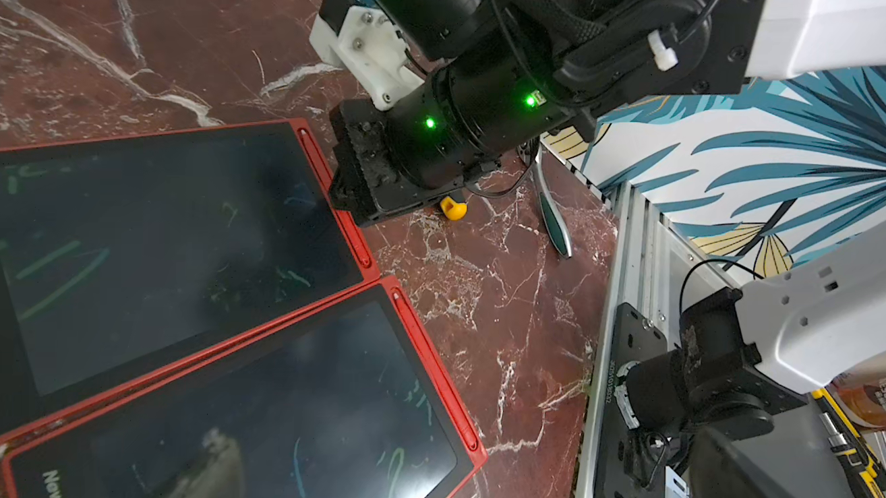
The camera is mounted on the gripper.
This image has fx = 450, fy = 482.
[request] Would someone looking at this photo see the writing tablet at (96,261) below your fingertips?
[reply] no
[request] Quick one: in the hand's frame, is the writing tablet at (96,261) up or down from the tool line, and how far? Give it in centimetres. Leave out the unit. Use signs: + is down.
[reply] 5.7
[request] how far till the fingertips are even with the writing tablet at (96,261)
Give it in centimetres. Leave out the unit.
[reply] 14.6
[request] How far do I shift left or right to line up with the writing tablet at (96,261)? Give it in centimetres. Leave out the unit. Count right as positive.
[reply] -20.4
